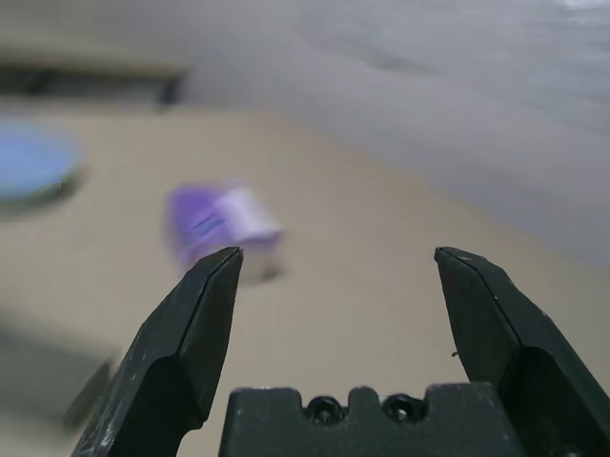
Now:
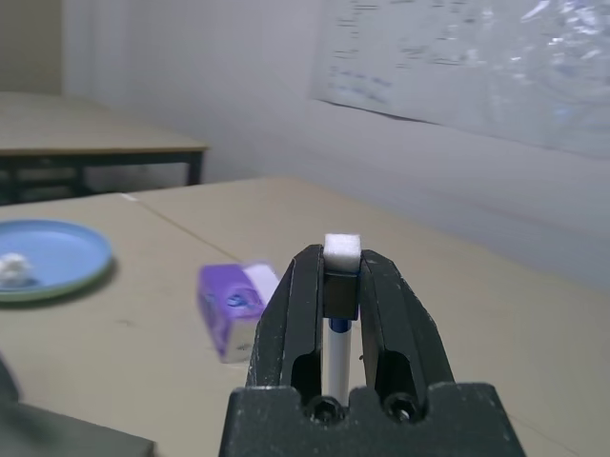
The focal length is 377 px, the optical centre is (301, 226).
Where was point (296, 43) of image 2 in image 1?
out of view
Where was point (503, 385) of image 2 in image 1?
hidden
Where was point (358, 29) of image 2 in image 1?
out of view
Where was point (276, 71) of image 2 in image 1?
out of view
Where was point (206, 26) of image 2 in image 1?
out of view
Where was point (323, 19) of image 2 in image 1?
out of view
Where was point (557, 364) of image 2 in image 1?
hidden
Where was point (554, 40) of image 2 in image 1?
out of view
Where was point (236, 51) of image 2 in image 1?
out of view
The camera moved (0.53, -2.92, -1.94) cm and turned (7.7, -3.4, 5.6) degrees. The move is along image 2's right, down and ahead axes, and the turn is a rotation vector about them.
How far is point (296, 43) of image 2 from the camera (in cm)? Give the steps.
Same point in image 1: out of view, so can't triangulate
Estimated depth ≈ 167.5 cm
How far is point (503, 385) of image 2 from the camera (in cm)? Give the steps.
Same point in image 1: hidden, so can't triangulate
Estimated depth ≈ 47.6 cm
